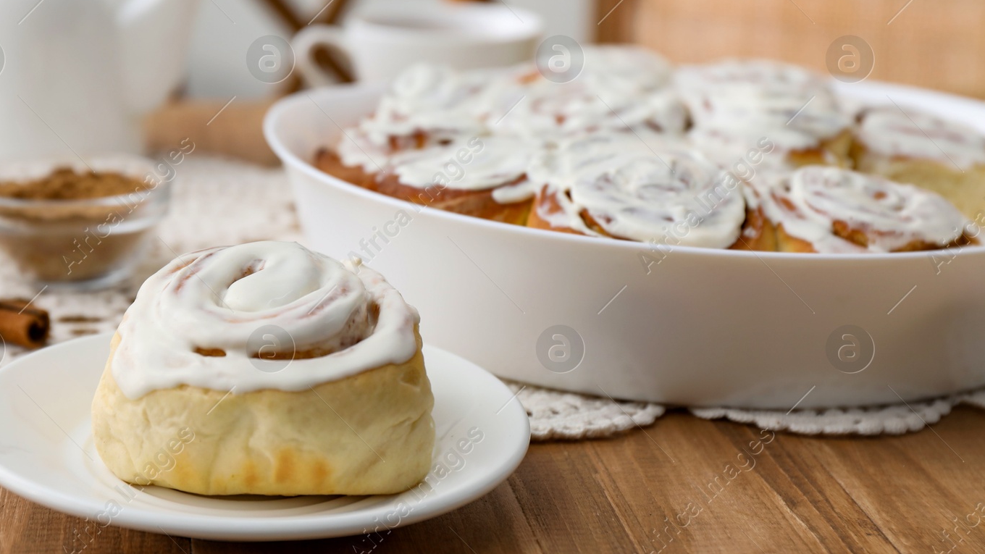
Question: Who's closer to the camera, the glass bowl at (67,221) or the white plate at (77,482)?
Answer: The white plate.

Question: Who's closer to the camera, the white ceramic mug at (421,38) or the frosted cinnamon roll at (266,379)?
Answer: The frosted cinnamon roll.

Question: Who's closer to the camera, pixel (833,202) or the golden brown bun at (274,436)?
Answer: The golden brown bun at (274,436).

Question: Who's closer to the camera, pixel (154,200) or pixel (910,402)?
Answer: Pixel (910,402).

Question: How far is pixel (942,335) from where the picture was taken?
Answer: About 19.8 inches.

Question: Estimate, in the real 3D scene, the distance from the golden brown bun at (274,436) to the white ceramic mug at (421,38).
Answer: About 14.8 inches.

